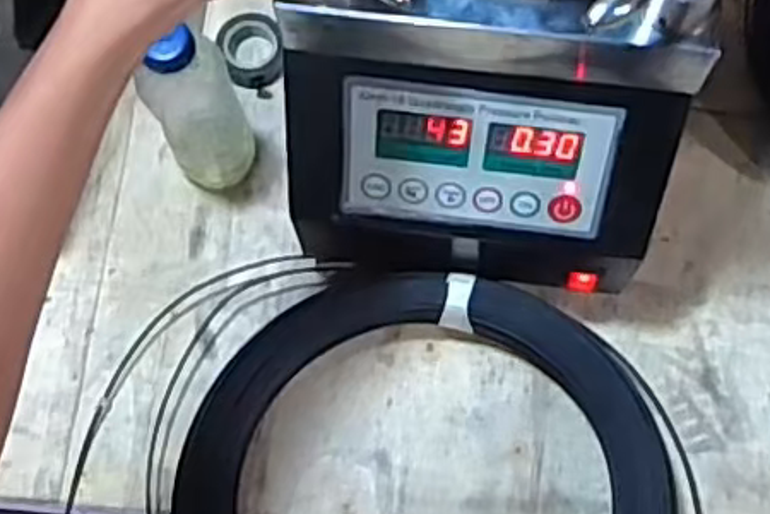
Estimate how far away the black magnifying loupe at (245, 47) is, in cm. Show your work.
Edges: (249, 12), (249, 89)
Real span ≈ 5.7 cm
Span in pixels = 89 - 12 = 77 px
Focal length ≈ 960 px
Depth = focal length * real span / span in pixels = 960 * 5.7 / 77 = 71.1 cm
